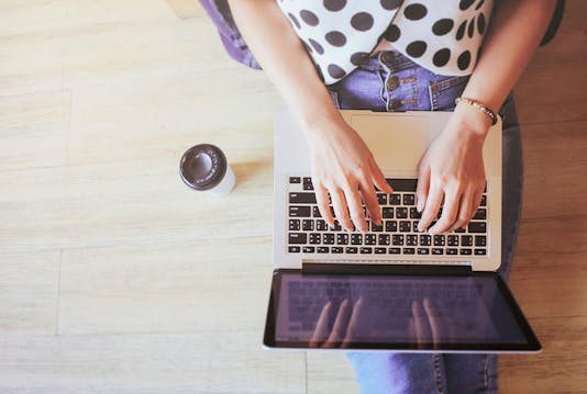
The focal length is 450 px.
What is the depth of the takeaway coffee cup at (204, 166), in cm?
92.6
